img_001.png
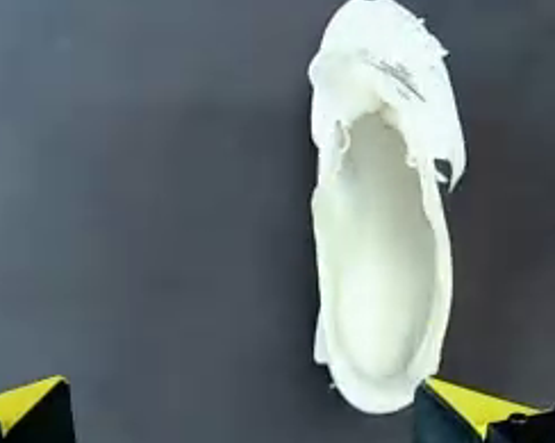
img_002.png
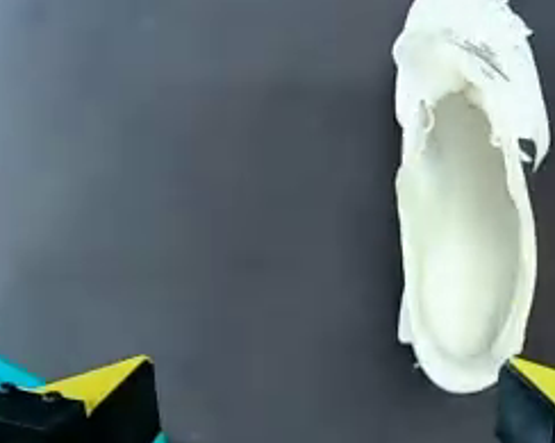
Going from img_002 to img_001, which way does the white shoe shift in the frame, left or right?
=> left
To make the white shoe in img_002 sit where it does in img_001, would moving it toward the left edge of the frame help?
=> yes
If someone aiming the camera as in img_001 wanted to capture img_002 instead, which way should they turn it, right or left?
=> left
